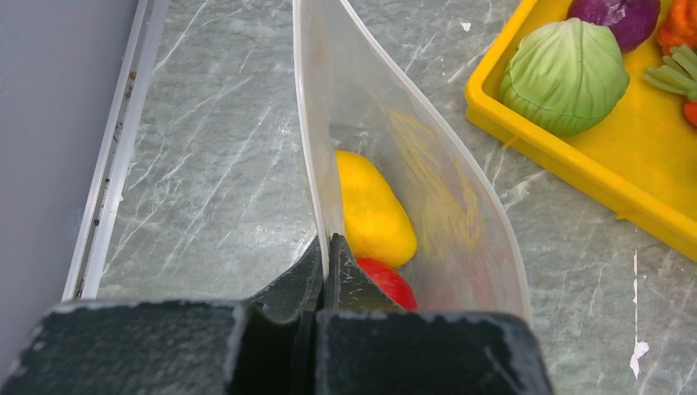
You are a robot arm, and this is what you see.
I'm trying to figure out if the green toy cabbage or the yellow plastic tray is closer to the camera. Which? The green toy cabbage
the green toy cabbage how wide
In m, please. 0.094m
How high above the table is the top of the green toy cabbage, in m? 0.087m
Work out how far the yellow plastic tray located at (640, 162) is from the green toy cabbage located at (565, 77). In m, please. 0.151m
